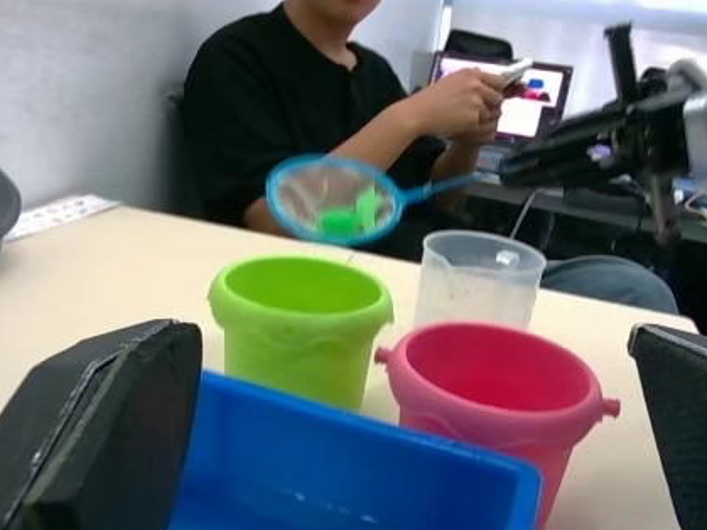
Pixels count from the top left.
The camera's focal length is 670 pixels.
Of the seated person at 351,73 and point 90,154, the one sitting further away is the seated person at 351,73.
The distance of point 218,32 from the seated person at 351,73 is about 21.3 cm.
From the camera's viewpoint, the farther of point 306,429 and point 642,343 is point 306,429.
The distance of point 90,154 from point 76,468 is about 95.3 cm.
In terms of distance to the camera, between point 225,100 and point 76,468 the larger belongs to point 225,100.
